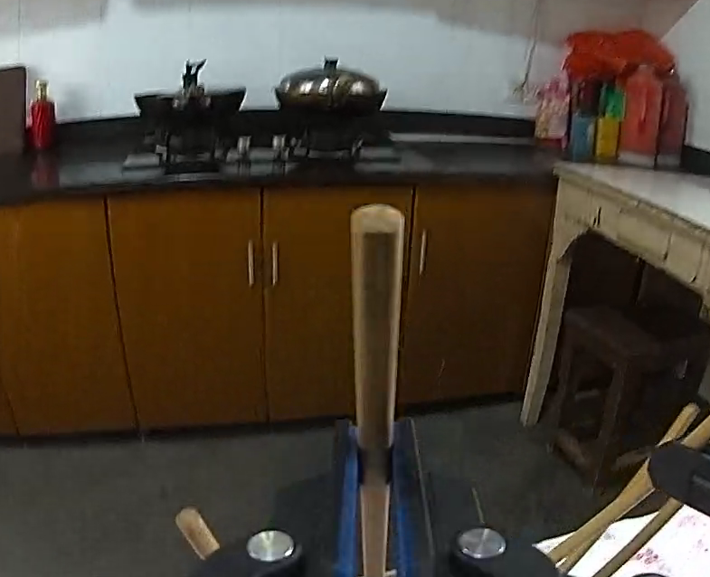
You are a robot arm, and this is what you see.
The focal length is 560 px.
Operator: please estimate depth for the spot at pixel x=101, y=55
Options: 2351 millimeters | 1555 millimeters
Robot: 1555 millimeters
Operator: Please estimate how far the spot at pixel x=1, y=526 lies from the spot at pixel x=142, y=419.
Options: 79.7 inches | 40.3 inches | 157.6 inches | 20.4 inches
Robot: 20.4 inches
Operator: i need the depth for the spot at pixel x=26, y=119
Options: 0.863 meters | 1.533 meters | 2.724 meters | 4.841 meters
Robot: 1.533 meters
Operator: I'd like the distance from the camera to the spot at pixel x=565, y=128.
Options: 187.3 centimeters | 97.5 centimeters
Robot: 187.3 centimeters
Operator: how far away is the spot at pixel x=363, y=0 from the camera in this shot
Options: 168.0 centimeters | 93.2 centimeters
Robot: 168.0 centimeters
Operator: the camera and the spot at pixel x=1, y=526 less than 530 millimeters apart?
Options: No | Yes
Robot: No
